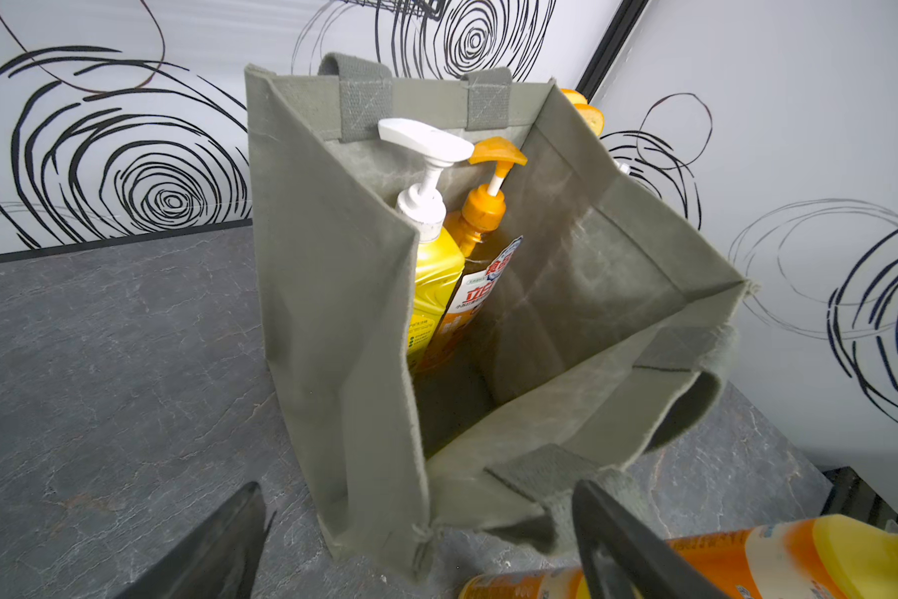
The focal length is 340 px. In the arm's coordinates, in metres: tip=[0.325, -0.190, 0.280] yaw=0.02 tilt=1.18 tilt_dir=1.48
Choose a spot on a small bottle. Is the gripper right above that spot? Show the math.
Small bottle: at (472, 225)
Spot straight below the gripper: (337, 567)
Offset right in the picture ≈ 0.068 m
Offset up in the picture ≈ 0.214 m
Picture right, in the arm's axes = (cos(yaw), sin(yaw)) = (cos(0.02), sin(0.02)) = (1.000, 0.020)
Picture up, in the arm's axes = (-sin(yaw), cos(yaw)) = (-0.020, 1.000)
Move = offset right × picture right + offset up × picture up = 0.068 × (1.000, 0.020) + 0.214 × (-0.020, 1.000) = (0.064, 0.215) m
Target = tip + move = (0.325, -0.190) + (0.064, 0.215) = (0.389, 0.025) m
Distance to move = √(0.064² + 0.215²) = 0.224 m
Lined up (within 0.02 m)? 0.224 ≥ 0.02, so no
